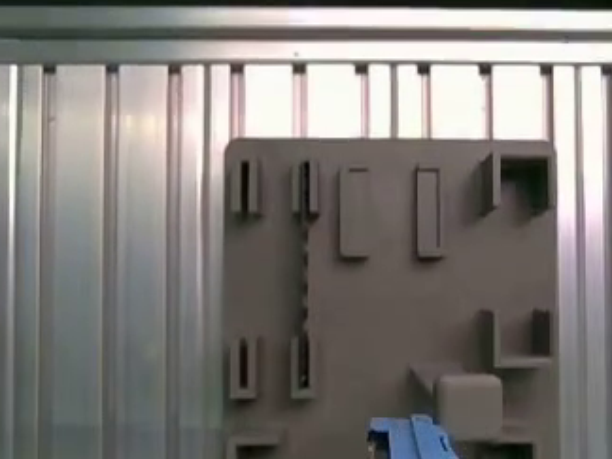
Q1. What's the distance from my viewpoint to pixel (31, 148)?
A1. approx. 0.492 m

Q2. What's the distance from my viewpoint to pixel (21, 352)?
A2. approx. 0.480 m

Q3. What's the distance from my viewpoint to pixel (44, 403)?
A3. approx. 0.476 m

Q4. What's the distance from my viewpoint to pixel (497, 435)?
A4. approx. 0.314 m

